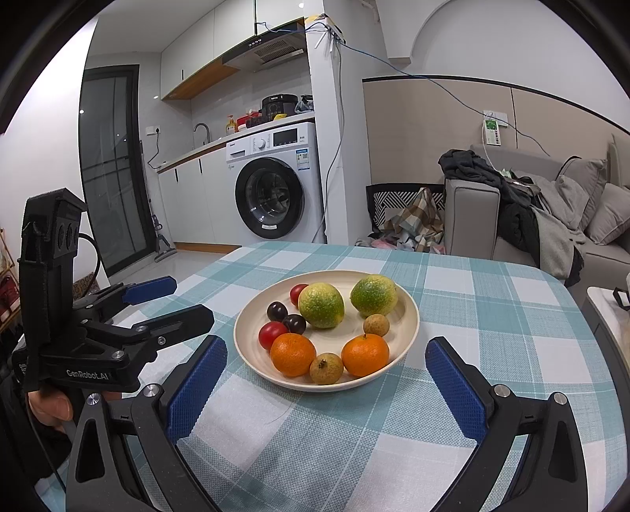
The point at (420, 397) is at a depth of 16.8 cm.
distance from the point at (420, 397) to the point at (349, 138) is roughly 123.0 cm
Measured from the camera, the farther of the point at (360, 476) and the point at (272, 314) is the point at (272, 314).
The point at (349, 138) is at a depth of 110.5 cm.
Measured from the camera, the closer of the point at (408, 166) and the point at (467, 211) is the point at (467, 211).
